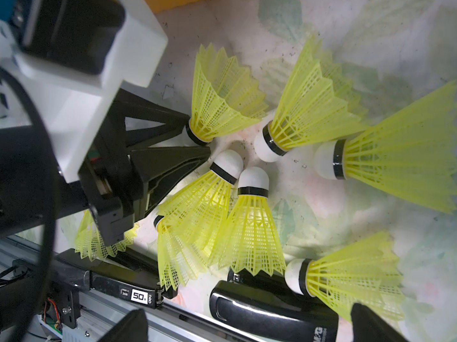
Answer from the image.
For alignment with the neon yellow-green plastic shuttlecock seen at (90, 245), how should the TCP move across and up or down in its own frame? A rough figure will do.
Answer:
18 cm to the left / 7 cm down.
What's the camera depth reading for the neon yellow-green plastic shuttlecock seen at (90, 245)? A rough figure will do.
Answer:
25 cm.
